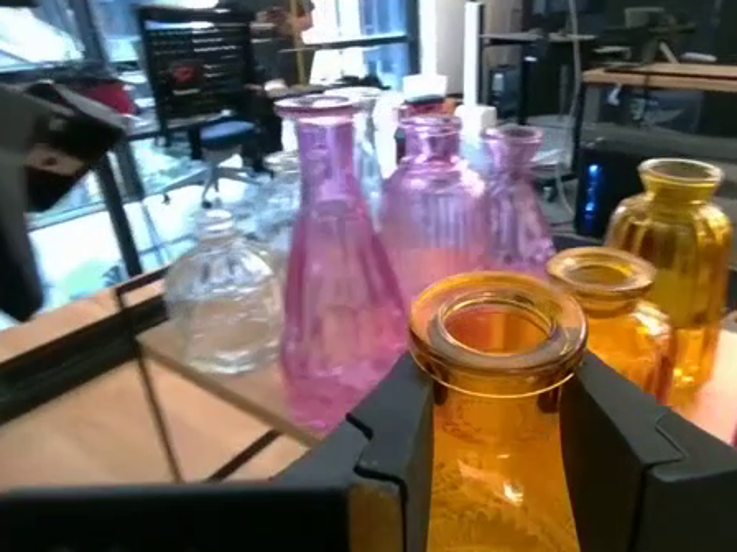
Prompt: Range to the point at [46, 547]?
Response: 0.04 meters.

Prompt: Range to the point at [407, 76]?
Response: 5.05 meters.

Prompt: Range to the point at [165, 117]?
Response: 2.11 meters.

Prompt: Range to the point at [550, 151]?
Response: 3.47 meters.

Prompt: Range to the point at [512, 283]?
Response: 0.10 meters.

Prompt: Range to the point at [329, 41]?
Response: 4.60 meters.

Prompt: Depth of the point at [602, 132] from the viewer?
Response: 2.79 meters.

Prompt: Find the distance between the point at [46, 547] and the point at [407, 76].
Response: 5.38 meters.

